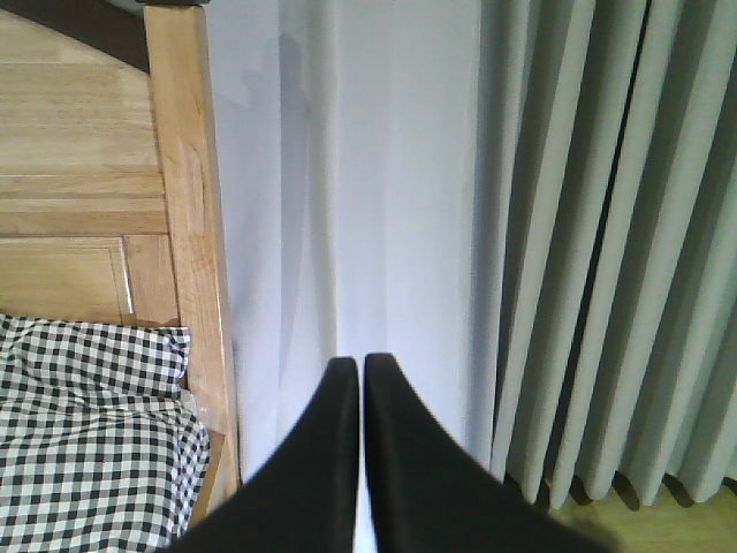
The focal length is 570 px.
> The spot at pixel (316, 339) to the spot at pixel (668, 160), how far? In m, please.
About 0.688 meters, straight-line.
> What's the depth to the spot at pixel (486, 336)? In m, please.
I'd estimate 1.089 meters.
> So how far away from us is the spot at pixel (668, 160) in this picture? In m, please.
Close to 1.010 meters.
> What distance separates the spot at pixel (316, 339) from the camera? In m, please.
About 0.947 meters from the camera.
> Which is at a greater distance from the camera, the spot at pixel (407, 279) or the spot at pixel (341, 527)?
The spot at pixel (407, 279) is further away.
